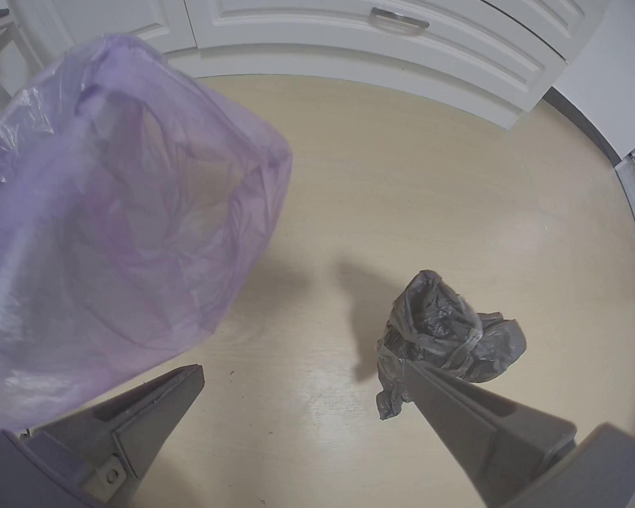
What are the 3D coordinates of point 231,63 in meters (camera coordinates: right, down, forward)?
(-0.183, -0.429, 0.372)

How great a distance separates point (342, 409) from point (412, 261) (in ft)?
0.700

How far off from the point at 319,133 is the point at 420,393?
389 millimetres

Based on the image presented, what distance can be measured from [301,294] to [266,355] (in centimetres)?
8.5

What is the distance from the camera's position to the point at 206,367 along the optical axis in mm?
225

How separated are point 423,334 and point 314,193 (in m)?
0.240

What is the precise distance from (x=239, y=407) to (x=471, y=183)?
515 millimetres

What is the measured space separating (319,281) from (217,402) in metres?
0.196

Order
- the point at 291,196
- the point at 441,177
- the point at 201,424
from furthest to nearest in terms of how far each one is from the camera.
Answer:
the point at 441,177 → the point at 291,196 → the point at 201,424

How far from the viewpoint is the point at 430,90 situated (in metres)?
0.410

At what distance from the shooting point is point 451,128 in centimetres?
41.0

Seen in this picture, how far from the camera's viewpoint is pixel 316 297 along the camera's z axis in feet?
0.878

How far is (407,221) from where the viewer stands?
31.5 centimetres

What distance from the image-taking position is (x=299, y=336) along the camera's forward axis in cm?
25.0

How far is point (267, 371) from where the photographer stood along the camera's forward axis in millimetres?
233

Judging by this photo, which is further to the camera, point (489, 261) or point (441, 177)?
point (441, 177)

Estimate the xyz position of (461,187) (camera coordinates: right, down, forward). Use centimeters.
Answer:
(26.3, -11.9, 35.2)

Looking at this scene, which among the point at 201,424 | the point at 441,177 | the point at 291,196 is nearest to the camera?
the point at 201,424

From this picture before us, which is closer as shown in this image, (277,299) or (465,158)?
(277,299)

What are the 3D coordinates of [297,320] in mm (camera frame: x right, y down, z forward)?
(-23, 80, 257)

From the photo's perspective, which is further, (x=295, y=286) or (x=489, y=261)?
(x=489, y=261)

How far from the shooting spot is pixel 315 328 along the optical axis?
0.255m

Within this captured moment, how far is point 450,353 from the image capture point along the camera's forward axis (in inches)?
5.38
